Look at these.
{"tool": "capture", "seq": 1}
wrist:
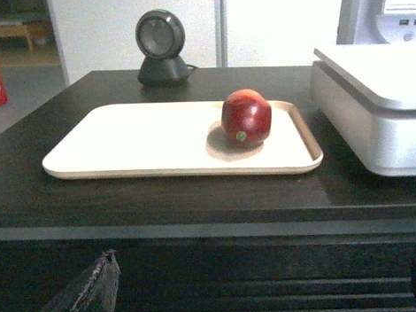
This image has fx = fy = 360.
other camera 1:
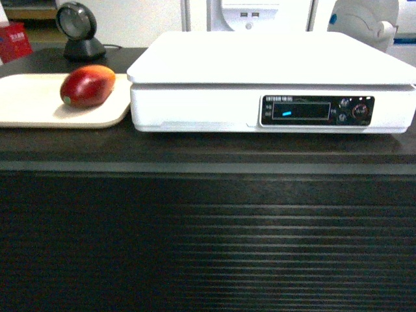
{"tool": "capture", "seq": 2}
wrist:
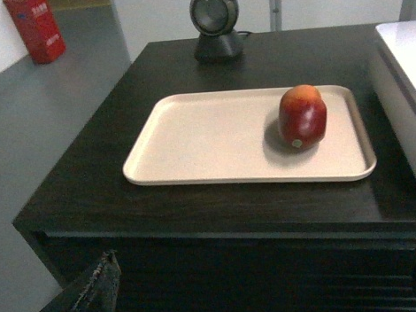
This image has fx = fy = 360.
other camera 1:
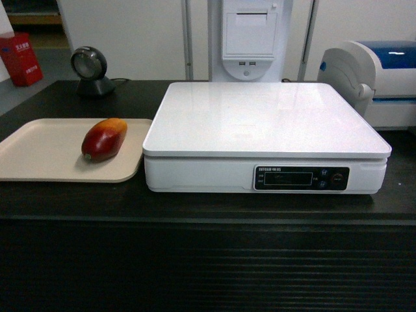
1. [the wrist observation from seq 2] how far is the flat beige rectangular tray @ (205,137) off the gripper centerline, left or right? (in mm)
left: 43
